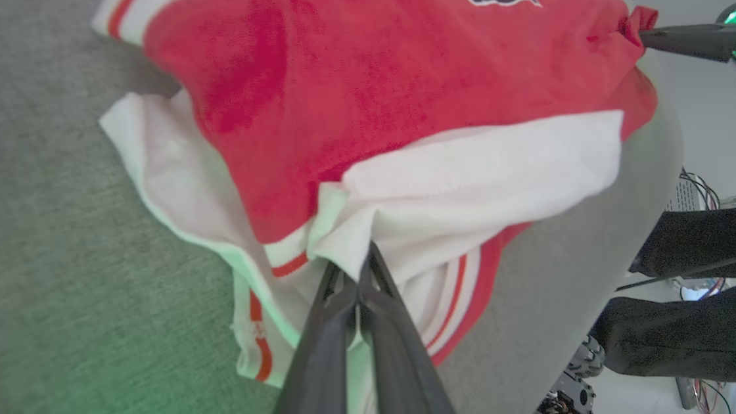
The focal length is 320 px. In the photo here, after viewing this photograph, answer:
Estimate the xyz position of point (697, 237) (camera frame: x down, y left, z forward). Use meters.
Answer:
(0.072, -0.769, 0.761)

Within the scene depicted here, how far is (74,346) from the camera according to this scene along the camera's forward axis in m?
0.089

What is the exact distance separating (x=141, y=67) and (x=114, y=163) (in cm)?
3.5

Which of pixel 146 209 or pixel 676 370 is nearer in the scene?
pixel 146 209

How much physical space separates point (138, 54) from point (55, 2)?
31 mm

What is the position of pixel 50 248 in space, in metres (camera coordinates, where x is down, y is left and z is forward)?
(0.012, 0.092, 0.089)

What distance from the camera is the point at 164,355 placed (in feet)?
0.323

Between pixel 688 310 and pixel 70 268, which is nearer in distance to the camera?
pixel 70 268

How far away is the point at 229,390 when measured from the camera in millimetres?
106

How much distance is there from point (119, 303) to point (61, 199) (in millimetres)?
36

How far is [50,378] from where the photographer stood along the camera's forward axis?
0.280ft

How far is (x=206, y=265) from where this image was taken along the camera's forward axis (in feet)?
0.350

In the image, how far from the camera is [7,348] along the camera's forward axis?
8.2 cm

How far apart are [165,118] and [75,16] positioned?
0.152ft

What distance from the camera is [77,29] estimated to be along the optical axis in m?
0.100

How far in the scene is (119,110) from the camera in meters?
0.099

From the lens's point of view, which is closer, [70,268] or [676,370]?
[70,268]

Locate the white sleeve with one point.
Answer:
(484, 163)
